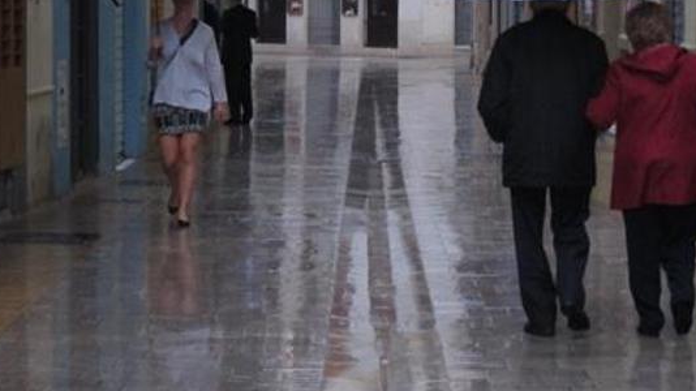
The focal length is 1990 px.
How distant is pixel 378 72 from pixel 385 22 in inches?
634

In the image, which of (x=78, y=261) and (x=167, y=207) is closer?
(x=78, y=261)

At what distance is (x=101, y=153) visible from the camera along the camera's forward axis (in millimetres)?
19201

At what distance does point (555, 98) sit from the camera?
9.86 meters

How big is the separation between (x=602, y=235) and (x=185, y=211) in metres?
3.07

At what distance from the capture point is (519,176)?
9.85 meters

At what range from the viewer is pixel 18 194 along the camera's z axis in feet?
51.0

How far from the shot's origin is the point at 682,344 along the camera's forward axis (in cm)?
985

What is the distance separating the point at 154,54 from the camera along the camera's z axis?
1457cm

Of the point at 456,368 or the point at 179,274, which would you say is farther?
the point at 179,274

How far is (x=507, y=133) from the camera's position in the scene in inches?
393

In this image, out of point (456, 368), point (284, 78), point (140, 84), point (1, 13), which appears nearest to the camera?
point (456, 368)

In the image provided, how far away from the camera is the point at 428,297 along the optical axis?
1148 cm

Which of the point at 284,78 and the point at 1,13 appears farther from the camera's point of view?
the point at 284,78

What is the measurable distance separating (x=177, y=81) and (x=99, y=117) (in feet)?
15.8

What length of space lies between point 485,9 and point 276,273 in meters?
35.9

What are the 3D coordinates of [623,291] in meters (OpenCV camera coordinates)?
(1.61, 0.56, 11.57)

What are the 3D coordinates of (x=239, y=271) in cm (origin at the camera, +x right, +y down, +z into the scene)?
(-68, 48, 1248)

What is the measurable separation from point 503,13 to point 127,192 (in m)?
25.0

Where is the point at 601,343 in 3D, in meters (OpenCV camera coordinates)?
(1.26, 0.74, 9.91)

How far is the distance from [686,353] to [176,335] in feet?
8.46

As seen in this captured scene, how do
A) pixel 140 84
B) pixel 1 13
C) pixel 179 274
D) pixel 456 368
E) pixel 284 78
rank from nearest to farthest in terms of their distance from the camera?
pixel 456 368 < pixel 179 274 < pixel 1 13 < pixel 140 84 < pixel 284 78

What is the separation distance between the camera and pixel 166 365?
942 cm
